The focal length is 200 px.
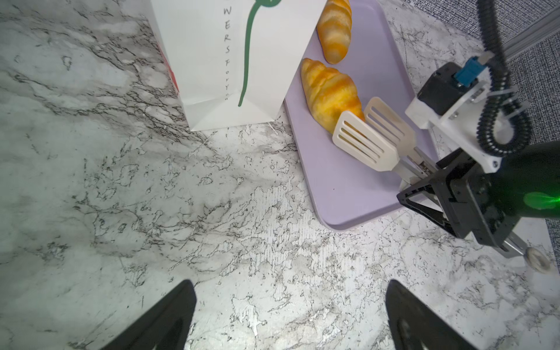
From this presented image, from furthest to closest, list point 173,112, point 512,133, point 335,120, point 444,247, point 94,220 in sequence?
point 444,247, point 335,120, point 173,112, point 94,220, point 512,133

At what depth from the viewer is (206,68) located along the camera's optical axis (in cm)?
15.9

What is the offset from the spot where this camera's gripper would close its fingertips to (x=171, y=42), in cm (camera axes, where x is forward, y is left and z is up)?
(3.4, 7.6, 13.5)

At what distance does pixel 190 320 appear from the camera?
3.58 inches

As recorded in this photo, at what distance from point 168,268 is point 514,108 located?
332mm

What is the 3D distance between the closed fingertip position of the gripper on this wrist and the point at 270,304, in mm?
159

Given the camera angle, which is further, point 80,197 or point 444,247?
point 444,247

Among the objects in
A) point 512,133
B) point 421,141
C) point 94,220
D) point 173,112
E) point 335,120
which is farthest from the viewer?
point 421,141

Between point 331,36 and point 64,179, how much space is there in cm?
37.1

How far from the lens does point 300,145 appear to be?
281 mm

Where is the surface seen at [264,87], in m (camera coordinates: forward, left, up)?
(0.205, 0.025, 0.090)

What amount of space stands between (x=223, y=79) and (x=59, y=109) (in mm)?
178

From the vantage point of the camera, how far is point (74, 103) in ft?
0.675

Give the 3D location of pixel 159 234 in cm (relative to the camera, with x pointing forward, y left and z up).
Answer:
(20.6, 13.6, -5.4)

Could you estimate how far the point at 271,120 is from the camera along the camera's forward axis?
0.272m

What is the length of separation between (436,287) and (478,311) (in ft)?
0.323

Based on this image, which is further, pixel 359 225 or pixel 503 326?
pixel 503 326

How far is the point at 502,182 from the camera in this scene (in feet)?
0.541

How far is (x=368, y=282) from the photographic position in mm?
273

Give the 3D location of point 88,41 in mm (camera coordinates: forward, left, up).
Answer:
(222, 226, 145)

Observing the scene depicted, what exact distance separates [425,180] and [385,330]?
7.83 inches

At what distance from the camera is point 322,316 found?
9.57 inches

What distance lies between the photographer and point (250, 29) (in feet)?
0.467

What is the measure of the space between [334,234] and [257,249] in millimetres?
107

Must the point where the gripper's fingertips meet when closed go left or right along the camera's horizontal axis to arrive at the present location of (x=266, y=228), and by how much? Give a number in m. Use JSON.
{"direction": "left", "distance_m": 0.026}

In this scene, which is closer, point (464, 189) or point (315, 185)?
point (464, 189)

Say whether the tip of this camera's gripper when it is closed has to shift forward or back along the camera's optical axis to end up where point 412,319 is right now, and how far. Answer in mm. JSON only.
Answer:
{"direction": "back", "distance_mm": 21}
